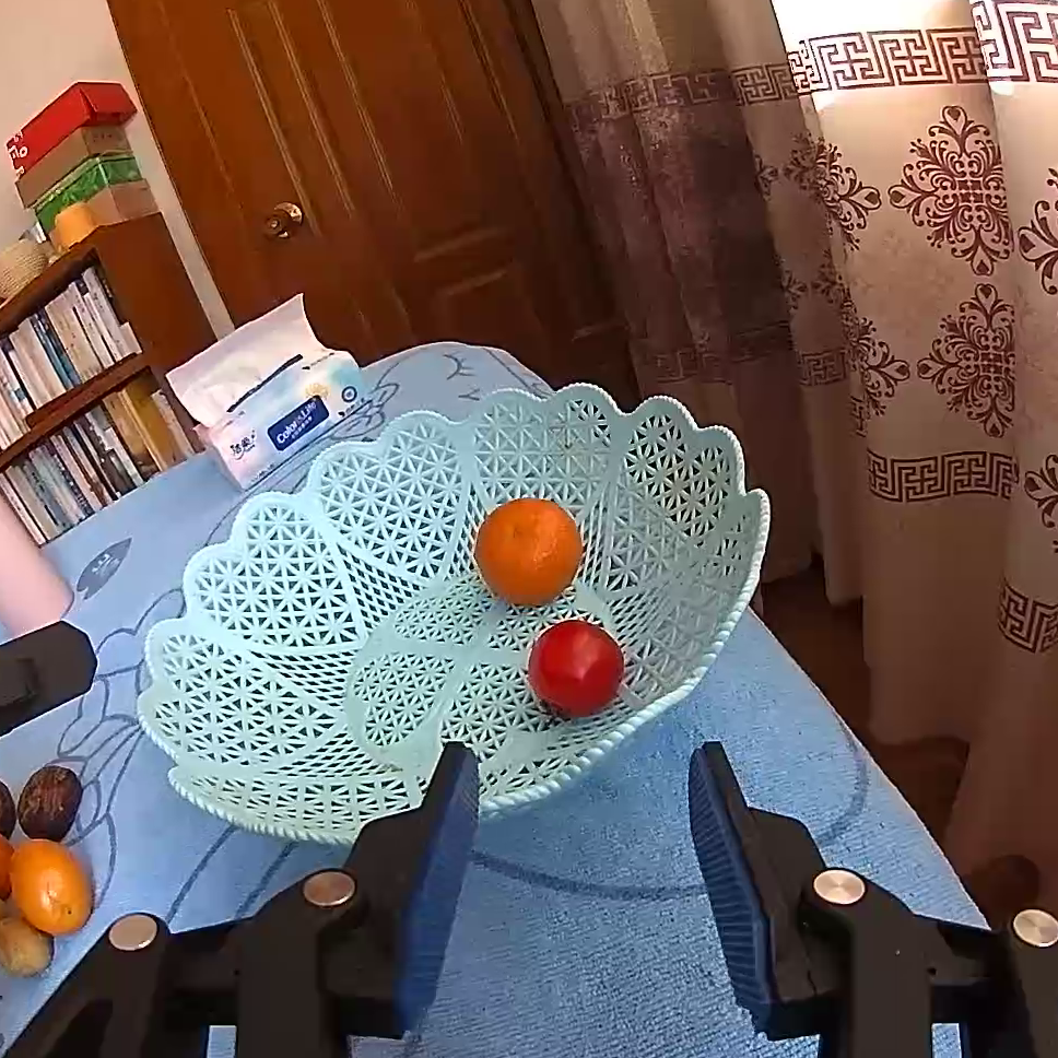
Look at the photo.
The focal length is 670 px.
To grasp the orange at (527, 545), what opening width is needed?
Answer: 1.5 inches
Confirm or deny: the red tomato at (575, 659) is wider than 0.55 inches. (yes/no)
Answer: yes
